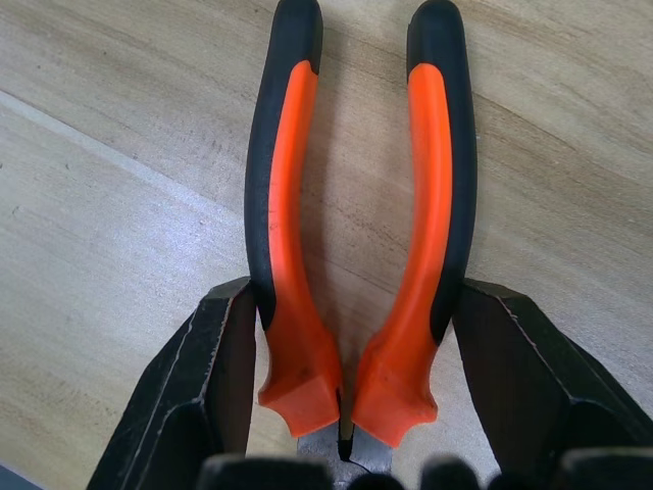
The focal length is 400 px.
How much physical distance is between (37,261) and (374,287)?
0.336 feet

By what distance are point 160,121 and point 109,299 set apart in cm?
5.5

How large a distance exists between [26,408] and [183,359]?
0.10 m

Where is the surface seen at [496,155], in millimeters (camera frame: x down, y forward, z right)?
(-24, 109, 47)

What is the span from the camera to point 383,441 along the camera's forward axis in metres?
0.10

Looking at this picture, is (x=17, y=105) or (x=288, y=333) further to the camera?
(x=17, y=105)

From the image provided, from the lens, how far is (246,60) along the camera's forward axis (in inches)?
4.50

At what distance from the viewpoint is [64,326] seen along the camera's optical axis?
12.1 centimetres

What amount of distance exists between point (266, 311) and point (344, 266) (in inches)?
1.09

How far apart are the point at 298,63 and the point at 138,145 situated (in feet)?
0.18

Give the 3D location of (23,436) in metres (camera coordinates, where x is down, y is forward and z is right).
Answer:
(0.059, 0.123, -0.092)

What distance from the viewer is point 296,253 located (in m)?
0.09

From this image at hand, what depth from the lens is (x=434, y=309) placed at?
8.9cm

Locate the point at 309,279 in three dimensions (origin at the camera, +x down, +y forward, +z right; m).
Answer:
(0.010, 0.111, -0.004)

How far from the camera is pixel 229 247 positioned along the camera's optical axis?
0.383 feet

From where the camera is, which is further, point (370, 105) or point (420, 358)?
point (370, 105)

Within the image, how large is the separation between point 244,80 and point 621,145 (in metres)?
0.10

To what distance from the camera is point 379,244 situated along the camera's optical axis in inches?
4.41

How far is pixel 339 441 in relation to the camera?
0.10 m

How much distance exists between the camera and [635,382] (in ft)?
0.35
